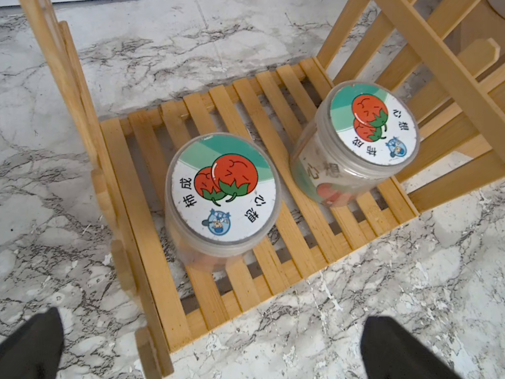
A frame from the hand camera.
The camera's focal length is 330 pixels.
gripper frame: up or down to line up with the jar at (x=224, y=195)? down
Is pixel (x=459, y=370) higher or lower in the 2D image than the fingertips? lower
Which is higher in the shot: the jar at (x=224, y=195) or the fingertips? the jar at (x=224, y=195)
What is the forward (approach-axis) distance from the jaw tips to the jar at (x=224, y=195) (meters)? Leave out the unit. 0.124
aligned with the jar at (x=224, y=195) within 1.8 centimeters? no
